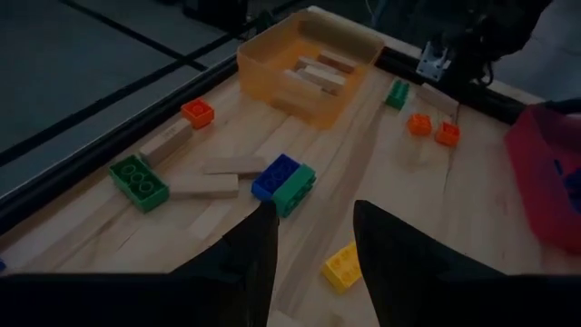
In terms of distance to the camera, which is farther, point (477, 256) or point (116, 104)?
point (116, 104)

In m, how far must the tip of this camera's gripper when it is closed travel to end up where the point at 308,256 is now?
0.222

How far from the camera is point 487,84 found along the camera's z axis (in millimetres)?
602

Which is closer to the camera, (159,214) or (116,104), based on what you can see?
(159,214)

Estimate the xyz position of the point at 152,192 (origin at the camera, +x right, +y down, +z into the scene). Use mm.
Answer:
(-148, 28, 311)

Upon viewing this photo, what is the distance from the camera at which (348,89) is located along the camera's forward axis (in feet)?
1.762

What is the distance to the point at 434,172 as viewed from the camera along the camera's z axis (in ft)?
1.463

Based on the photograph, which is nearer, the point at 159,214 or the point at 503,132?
the point at 159,214

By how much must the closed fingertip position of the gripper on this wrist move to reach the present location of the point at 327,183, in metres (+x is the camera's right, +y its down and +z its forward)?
(0.036, 0.003, 0.281)

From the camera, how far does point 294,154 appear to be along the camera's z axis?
413 millimetres

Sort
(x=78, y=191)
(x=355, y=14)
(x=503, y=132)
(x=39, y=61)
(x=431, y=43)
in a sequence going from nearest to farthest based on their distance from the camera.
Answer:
(x=78, y=191)
(x=503, y=132)
(x=431, y=43)
(x=39, y=61)
(x=355, y=14)

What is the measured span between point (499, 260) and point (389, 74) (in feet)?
1.336

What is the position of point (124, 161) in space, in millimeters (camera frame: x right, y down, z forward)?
(-186, -5, 324)

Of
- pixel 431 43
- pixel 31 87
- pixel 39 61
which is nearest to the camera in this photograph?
pixel 431 43

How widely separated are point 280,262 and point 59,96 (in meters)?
1.784

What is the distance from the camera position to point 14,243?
10.57 inches

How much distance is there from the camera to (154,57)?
1.911 meters

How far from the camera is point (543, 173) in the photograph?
412mm

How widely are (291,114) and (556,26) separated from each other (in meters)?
5.244

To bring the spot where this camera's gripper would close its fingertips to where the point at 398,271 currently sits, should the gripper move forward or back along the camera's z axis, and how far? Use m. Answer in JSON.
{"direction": "back", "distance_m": 0.036}

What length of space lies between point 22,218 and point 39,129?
57.13 inches

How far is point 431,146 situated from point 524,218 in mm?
163

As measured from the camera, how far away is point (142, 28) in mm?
2113

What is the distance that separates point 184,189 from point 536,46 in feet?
14.714

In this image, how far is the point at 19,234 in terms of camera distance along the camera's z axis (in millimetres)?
275

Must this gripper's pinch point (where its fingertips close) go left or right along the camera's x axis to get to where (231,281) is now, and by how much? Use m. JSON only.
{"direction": "left", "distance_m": 0.021}

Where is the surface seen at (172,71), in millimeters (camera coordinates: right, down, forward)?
(-757, -600, 1851)
